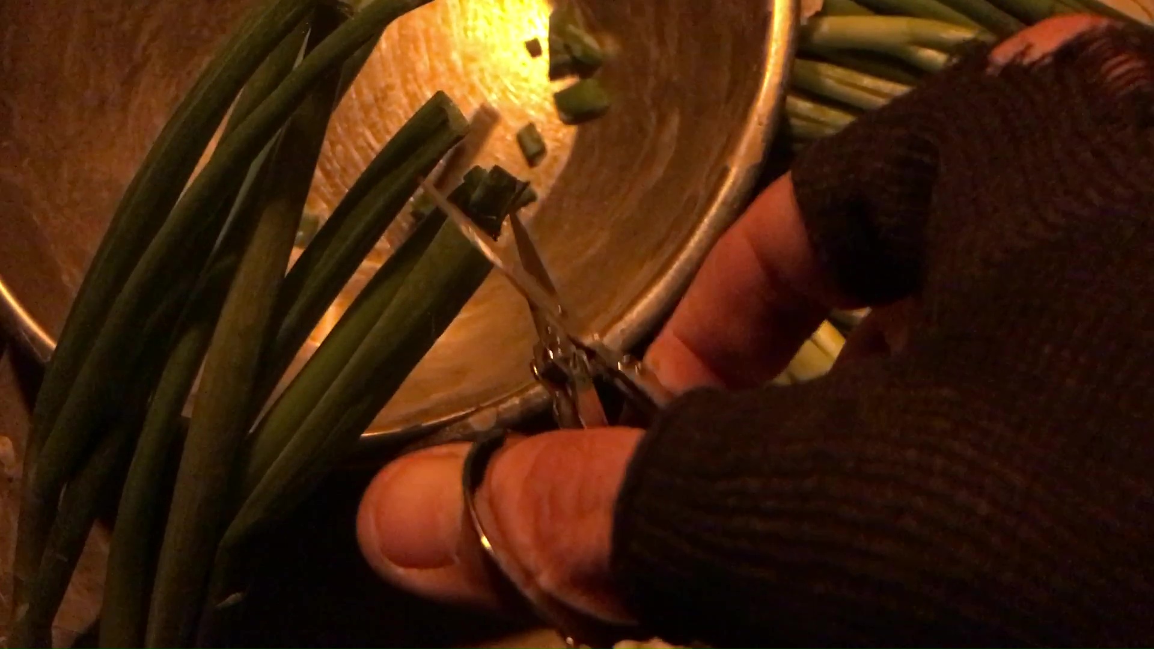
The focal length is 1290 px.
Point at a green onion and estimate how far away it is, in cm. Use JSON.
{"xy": [178, 386], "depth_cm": 28.2}
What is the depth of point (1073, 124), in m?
0.22
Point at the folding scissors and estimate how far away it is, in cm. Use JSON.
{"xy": [560, 338], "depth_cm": 27.5}
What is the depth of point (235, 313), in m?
0.28
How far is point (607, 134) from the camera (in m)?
0.39
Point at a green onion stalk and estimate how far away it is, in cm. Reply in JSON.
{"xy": [351, 380], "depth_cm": 28.6}
